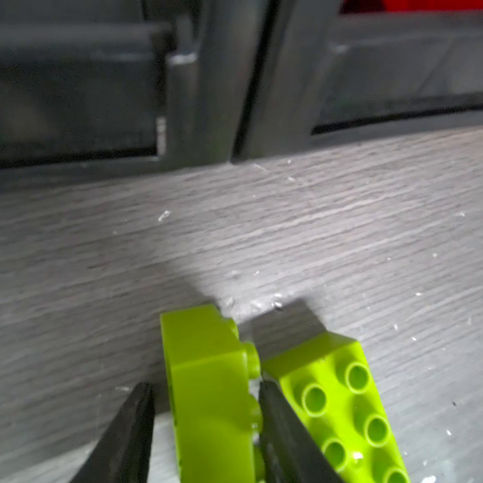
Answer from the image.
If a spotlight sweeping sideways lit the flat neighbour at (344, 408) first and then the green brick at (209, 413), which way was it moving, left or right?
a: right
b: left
b: left
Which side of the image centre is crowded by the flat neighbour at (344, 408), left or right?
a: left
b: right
b: right
